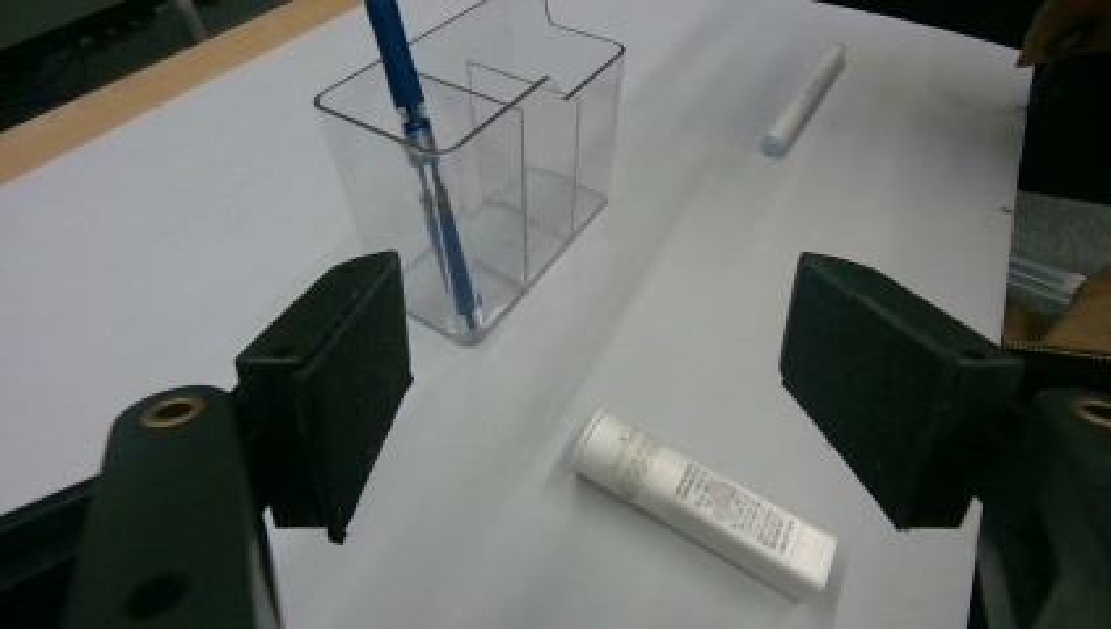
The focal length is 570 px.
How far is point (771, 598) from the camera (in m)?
0.188
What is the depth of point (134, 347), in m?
0.255
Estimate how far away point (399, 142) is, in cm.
18.0
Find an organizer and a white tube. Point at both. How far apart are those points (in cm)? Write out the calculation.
Organizer: pixel (533, 119), depth ≈ 20.9 cm
White tube: pixel (716, 512), depth ≈ 18.6 cm
Gap across the image ≈ 15.0 cm
Depth gap = 20.9 - 18.6 = 2.3 cm
Total distance = √(gap across the image² + depth gap²) = √(15.0² + 2.3²) = 15.2 cm
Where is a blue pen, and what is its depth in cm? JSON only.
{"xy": [457, 266], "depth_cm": 21.8}
